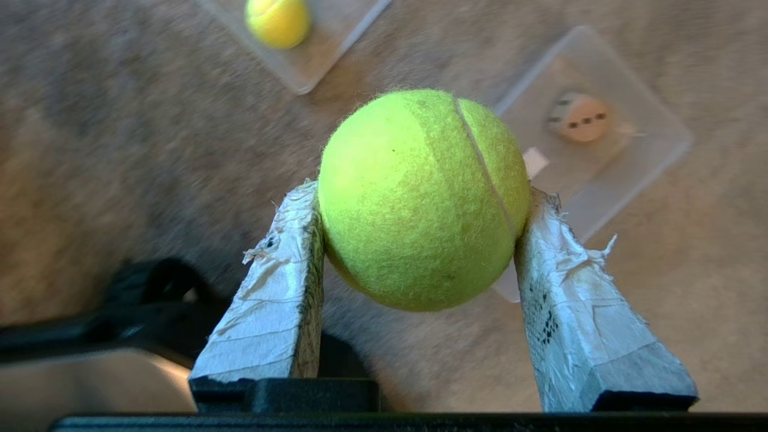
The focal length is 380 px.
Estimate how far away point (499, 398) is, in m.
0.600
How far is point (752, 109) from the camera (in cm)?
46.0
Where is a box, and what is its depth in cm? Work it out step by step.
Location: (654, 156)
Opposite edges: (530, 70), (639, 191)
Span in pixels = √((639 - 530)² + (191 - 70)²) = 163 px
Physical span ≈ 18.4 cm
Depth = focal length × physical span / span in pixels = 380 × 18.4 / 163 = 42.9 cm
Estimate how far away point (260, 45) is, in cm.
45.4
